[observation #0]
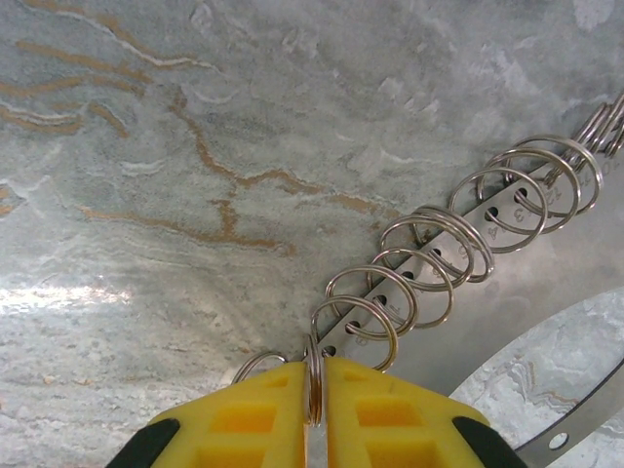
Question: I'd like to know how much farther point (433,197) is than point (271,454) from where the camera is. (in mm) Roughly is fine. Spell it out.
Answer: forty-four millimetres

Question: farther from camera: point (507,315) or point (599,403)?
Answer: point (599,403)

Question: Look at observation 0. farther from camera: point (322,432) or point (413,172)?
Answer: point (322,432)

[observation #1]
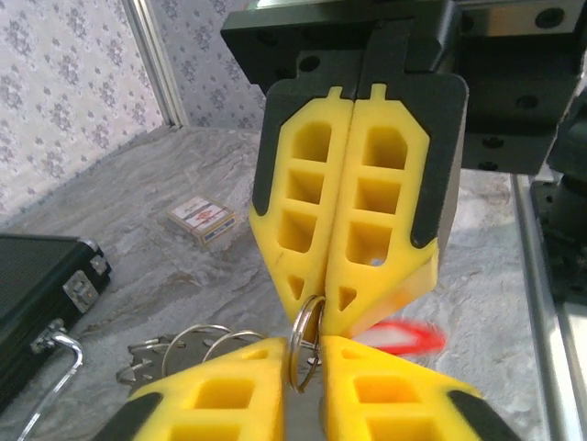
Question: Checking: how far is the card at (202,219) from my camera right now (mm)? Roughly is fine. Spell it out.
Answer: four hundred seventy millimetres

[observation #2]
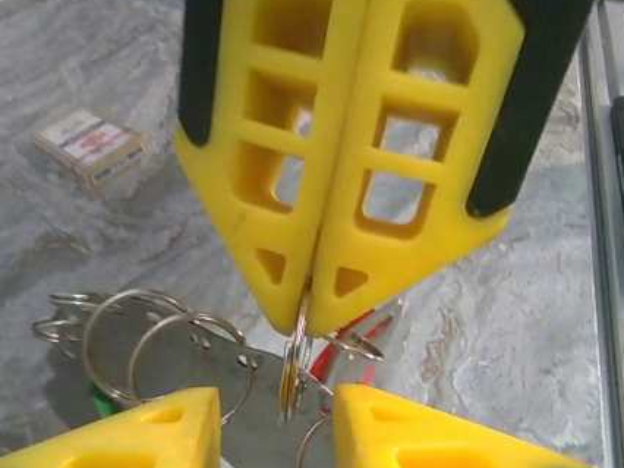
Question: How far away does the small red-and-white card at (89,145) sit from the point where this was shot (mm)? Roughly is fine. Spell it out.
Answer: four hundred forty-eight millimetres

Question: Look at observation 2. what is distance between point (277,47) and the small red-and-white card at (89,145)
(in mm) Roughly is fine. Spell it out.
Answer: four hundred four millimetres

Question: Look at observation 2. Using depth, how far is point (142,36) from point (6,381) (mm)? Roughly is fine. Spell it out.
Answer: four hundred thirty millimetres

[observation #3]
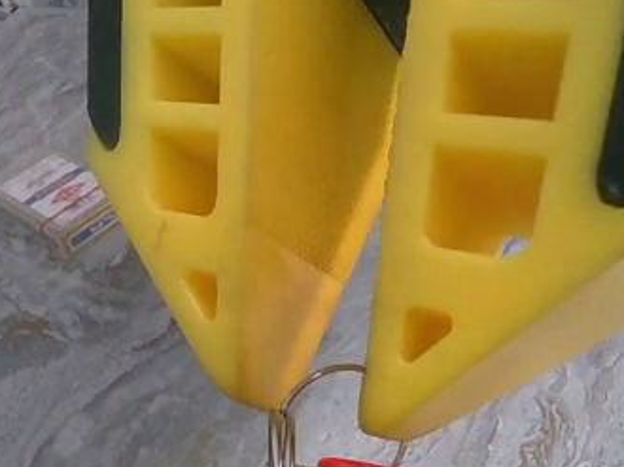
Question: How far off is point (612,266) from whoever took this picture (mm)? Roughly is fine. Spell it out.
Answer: sixty-five millimetres

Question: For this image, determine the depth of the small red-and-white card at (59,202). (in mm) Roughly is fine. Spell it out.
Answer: four hundred fifty-one millimetres

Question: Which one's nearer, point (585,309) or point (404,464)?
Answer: point (585,309)

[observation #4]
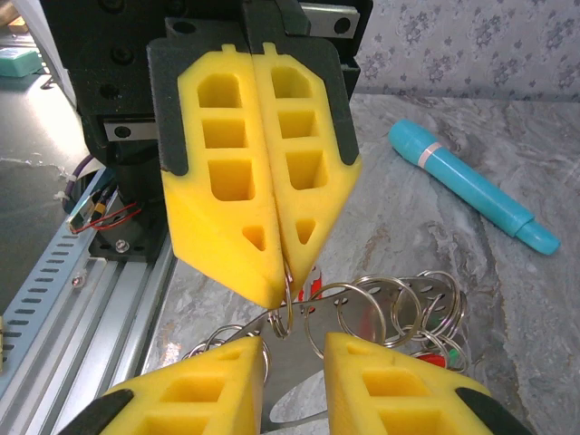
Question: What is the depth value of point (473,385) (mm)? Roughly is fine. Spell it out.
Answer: sixty-four millimetres

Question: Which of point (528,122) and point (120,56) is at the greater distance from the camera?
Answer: point (528,122)

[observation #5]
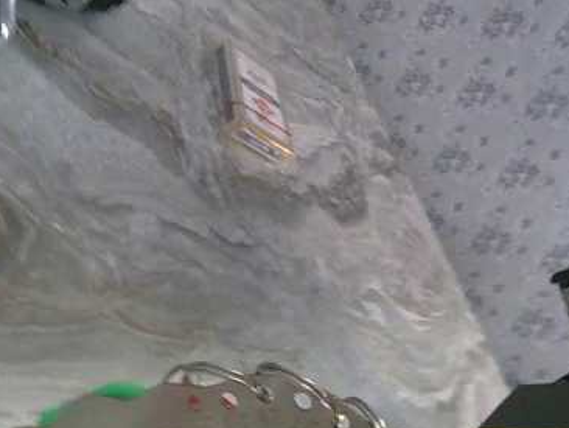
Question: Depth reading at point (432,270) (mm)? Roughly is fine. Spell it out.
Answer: six hundred forty-three millimetres

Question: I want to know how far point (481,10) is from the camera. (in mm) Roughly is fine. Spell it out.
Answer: seven hundred seventy-four millimetres

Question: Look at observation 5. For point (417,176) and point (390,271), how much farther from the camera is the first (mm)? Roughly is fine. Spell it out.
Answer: two hundred fifty-seven millimetres

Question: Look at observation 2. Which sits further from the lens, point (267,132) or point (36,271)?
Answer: point (36,271)

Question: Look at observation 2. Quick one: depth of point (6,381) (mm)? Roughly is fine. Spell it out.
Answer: three hundred twenty-three millimetres

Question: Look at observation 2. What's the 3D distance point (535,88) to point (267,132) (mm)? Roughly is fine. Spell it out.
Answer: thirty-six millimetres

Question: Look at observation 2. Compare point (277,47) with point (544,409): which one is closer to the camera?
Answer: point (277,47)

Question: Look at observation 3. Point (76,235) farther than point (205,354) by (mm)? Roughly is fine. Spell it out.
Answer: three hundred forty-nine millimetres

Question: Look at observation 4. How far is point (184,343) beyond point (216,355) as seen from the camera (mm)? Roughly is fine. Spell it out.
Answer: two hundred twenty-two millimetres

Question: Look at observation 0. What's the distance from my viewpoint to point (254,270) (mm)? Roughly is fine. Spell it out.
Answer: ninety-four millimetres

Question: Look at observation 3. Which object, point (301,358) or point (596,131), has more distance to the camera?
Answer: point (301,358)

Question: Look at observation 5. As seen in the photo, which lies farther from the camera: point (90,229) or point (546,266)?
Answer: point (546,266)

